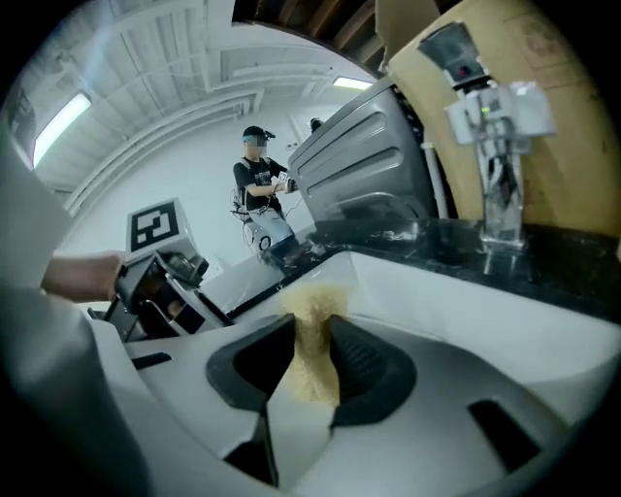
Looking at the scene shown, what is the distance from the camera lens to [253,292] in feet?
0.733

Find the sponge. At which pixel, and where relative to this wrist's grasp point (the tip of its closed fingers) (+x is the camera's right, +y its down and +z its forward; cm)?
(313, 340), offset (0.8, 1.8, -0.7)

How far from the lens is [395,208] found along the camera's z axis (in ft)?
1.223

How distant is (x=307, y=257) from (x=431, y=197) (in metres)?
0.326

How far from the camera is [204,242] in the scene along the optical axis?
5.952 feet

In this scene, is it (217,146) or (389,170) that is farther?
(217,146)

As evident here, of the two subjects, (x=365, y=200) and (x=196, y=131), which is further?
(x=196, y=131)

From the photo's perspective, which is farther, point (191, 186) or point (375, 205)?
point (191, 186)

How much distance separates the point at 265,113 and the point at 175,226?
2.859 meters

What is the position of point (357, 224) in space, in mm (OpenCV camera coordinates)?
(103, -48, 323)

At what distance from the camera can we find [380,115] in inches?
10.33

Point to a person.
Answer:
(260, 194)

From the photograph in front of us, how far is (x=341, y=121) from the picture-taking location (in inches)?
13.43

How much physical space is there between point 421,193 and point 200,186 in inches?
95.54

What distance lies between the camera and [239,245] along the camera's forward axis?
2.019 metres

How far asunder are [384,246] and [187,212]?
7.918 ft

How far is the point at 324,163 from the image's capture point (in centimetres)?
47.3

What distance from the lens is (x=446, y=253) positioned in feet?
0.400

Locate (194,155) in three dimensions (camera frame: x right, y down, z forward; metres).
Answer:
(-1.692, -1.297, 1.590)
